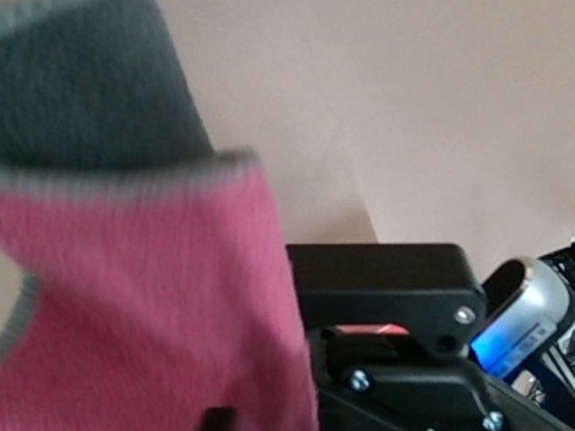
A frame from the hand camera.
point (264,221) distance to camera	14.9 cm
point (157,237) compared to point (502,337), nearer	point (157,237)
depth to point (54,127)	14.5 cm
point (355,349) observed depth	23.4 cm
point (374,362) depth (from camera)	23.0 cm
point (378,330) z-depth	23.7 cm
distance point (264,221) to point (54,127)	4.8 cm
